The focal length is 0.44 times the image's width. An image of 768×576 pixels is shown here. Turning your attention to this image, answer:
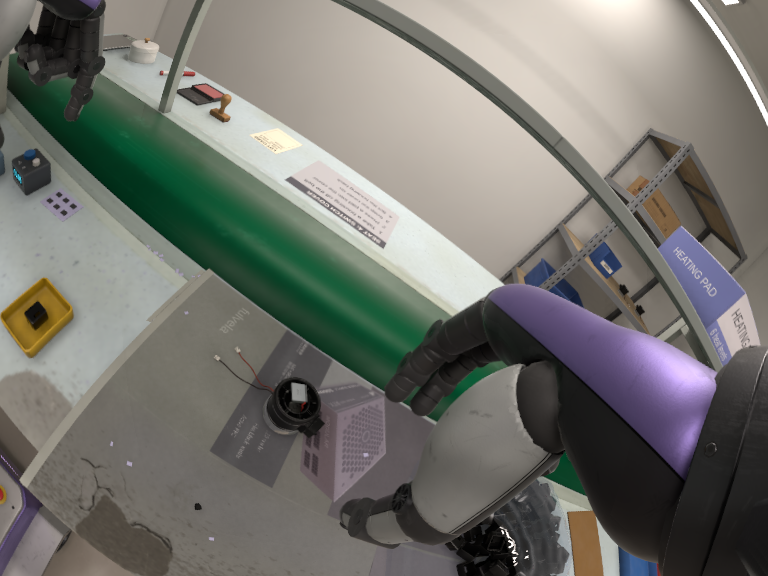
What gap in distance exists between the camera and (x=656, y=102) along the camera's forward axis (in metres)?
1.27

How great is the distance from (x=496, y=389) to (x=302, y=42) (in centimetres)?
218.6

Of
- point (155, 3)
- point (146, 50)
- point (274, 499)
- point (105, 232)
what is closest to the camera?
point (274, 499)

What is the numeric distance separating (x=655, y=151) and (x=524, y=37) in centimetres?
103.1

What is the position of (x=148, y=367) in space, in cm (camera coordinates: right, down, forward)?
(-28.9, 9.8, 33.3)

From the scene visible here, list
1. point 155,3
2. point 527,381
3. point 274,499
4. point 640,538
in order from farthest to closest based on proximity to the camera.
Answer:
point 155,3 → point 274,499 → point 527,381 → point 640,538

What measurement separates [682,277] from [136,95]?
1309 millimetres

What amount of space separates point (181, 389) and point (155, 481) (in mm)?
120

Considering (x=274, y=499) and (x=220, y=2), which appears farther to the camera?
(x=220, y=2)

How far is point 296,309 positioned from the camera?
0.54 meters

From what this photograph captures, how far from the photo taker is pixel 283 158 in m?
0.82

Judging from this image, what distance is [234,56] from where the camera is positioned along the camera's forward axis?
1.70 metres

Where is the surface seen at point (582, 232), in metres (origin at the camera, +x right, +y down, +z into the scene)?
(1.268, -0.355, 1.863)

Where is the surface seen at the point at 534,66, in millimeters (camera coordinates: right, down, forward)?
(816, -1201, 1413)

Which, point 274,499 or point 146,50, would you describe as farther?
point 146,50

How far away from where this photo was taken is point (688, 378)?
0.06m

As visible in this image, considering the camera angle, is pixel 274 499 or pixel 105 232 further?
pixel 105 232

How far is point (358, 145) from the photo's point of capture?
75.62 inches

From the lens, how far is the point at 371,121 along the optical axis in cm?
181.8

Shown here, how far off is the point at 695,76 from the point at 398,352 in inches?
91.87

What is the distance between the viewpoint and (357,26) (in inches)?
58.94

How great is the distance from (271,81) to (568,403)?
2.30m

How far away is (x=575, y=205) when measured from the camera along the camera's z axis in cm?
178.5
